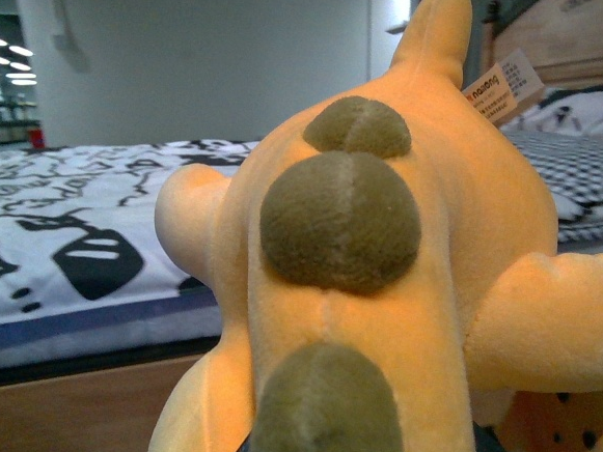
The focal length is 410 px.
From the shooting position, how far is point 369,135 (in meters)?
0.072

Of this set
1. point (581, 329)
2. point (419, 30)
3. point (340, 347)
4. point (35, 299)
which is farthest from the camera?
point (35, 299)

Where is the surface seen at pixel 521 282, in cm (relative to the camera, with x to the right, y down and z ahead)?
(6.0, 1.5, 11.0)

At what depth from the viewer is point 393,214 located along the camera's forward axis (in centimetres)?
6.3

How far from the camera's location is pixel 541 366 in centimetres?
10.7

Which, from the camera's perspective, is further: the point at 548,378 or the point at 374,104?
the point at 548,378

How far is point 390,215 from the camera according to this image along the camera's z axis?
0.204 ft

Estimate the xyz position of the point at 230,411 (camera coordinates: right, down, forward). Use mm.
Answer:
(-17, 46, 102)

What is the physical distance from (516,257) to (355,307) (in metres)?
0.074

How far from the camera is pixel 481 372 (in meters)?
0.112

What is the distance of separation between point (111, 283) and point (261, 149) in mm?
366

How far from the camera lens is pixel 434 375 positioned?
61 millimetres

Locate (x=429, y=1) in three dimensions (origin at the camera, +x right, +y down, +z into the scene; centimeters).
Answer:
(5.3, -9.4, 17.0)

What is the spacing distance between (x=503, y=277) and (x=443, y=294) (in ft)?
0.180

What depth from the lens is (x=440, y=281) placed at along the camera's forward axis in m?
0.068

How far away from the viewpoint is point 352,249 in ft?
0.198

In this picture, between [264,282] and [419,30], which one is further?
[419,30]

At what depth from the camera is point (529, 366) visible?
10.8cm

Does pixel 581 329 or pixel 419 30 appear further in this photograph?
pixel 419 30

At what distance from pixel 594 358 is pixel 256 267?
9.5 cm

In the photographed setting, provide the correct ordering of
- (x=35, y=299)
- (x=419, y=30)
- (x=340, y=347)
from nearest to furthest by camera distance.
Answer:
(x=340, y=347)
(x=419, y=30)
(x=35, y=299)

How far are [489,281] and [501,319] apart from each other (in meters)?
0.010
